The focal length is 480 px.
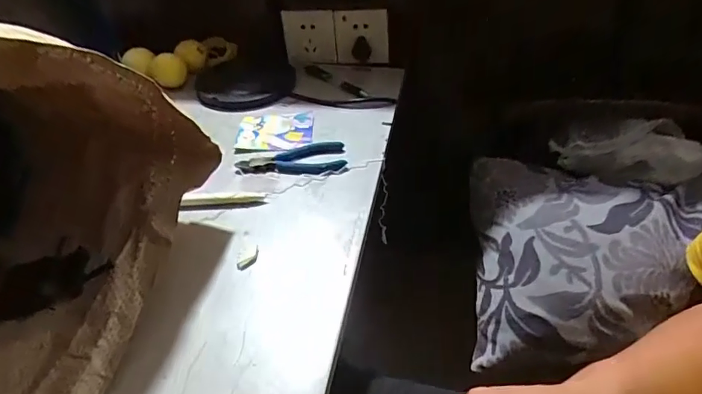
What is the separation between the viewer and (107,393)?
35.6 cm

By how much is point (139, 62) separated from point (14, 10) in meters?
0.167

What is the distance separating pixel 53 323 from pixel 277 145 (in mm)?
304

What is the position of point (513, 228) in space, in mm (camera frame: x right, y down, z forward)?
(222, 43, 647)

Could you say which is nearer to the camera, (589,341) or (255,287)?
(255,287)

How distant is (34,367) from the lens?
1.227 ft

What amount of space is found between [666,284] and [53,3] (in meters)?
0.838

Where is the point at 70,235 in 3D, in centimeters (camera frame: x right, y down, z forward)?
(-26.8, 3.7, 46.6)

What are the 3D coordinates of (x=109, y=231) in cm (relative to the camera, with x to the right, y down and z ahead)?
(-22.6, 3.2, 45.7)

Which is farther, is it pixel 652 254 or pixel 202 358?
pixel 652 254

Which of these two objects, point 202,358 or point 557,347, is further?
point 557,347

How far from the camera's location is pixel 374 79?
0.751 m

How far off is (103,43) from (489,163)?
24.17 inches

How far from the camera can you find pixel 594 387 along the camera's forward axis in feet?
0.852

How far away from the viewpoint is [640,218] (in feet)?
1.978

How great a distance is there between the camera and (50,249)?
466mm

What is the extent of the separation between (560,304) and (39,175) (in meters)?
0.603

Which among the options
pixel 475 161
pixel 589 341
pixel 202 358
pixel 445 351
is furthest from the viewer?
pixel 475 161

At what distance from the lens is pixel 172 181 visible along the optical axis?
0.472 metres

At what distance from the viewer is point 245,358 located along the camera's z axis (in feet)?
1.252

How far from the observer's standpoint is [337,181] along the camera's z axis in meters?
0.548

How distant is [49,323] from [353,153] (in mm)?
346

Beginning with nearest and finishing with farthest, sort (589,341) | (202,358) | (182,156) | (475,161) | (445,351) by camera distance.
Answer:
1. (202,358)
2. (182,156)
3. (589,341)
4. (445,351)
5. (475,161)
